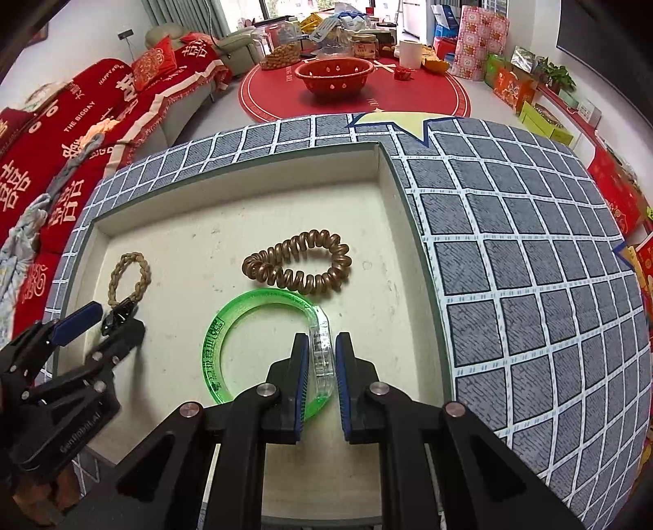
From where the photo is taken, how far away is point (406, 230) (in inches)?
5.13

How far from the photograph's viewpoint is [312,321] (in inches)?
5.25

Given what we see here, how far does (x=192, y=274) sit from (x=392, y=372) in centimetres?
14.5

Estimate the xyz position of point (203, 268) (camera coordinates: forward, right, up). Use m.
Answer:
(0.164, -0.082, 0.007)

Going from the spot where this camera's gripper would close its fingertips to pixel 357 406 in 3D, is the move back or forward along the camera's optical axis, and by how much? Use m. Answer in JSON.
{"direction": "back", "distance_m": 0.059}

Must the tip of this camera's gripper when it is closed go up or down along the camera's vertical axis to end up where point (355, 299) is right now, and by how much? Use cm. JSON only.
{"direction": "up", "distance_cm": 2.4}

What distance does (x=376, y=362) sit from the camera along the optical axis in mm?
125

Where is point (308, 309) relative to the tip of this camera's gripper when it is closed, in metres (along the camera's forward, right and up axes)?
(0.005, -0.007, 0.020)

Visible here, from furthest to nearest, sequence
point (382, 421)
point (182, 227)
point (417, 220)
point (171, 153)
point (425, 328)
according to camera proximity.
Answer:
point (171, 153)
point (182, 227)
point (417, 220)
point (425, 328)
point (382, 421)

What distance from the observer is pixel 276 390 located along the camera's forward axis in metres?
0.07

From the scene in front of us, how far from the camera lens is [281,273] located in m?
0.14

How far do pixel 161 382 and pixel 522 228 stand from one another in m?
0.29

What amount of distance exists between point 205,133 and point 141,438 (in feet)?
5.62

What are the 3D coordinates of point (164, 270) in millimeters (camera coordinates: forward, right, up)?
(170, -121, 6)

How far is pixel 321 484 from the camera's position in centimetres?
10.0

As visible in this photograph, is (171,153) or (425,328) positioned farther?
(171,153)

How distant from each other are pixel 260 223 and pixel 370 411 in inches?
5.68

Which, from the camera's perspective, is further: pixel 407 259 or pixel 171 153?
pixel 171 153

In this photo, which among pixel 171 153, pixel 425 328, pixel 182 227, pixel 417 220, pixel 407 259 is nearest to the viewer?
pixel 425 328

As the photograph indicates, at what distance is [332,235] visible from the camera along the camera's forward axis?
0.15 metres

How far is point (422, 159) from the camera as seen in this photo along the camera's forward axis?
7.36 inches

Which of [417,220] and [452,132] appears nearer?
[417,220]

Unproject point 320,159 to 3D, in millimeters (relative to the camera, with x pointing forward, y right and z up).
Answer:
(159, 1, 82)

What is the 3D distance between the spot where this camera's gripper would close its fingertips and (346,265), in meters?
0.05

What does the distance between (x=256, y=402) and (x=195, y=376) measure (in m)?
0.09

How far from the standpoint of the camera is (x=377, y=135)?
0.682 feet

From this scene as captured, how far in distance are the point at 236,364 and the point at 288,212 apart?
10.8cm
